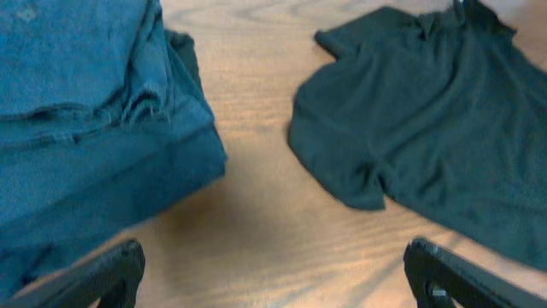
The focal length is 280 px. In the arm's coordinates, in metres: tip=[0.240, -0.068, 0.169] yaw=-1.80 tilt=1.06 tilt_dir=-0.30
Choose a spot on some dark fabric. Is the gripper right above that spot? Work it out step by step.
Dark fabric: at (419, 124)
Spot straight below the gripper: (246, 306)
Error right in the image ≈ 0.228 m
Error up in the image ≈ 0.230 m
Image right, in the arm's axes = (cos(yaw), sin(yaw)) = (cos(-1.80), sin(-1.80)) = (-0.227, -0.974)
Image up, in the arm's axes = (-sin(yaw), cos(yaw)) = (0.974, -0.227)
Move = error right · image right + error up · image up = 0.228 · (-0.227, -0.974) + 0.230 · (0.974, -0.227) = (0.172, -0.274) m
New position = tip + move = (0.240, -0.068) + (0.172, -0.274) = (0.412, -0.342) m
Length of the move = √(0.172² + (-0.274)²) = 0.324 m
Lined up (within 0.02 m)? 0.324 ≥ 0.02, so no
